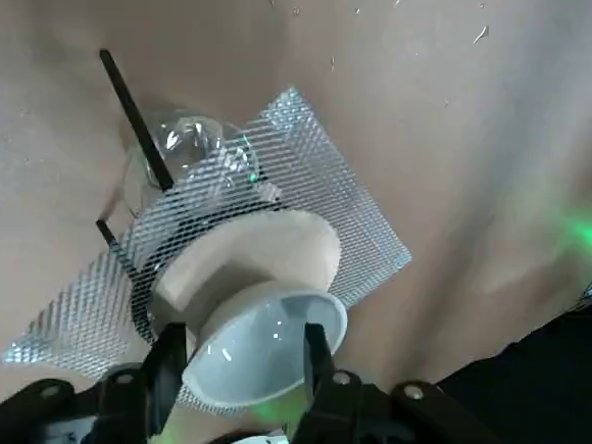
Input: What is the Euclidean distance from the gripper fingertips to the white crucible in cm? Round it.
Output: 1 cm
